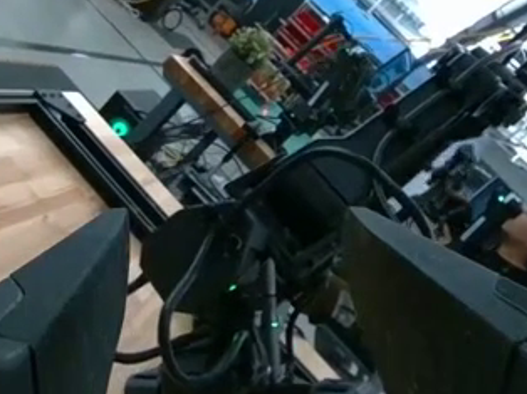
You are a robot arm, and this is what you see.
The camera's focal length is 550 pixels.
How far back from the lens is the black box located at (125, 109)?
90.0 inches
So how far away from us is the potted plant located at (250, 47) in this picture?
75.8 inches
